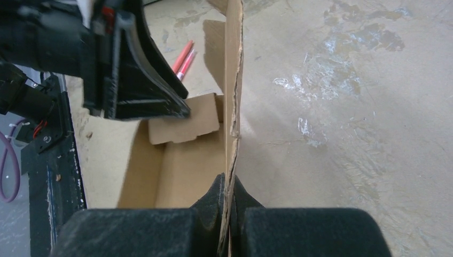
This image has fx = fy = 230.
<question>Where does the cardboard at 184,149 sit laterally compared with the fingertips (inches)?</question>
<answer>left: 2.3 inches</answer>
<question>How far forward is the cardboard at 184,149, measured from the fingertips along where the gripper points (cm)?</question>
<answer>13.1 centimeters</answer>
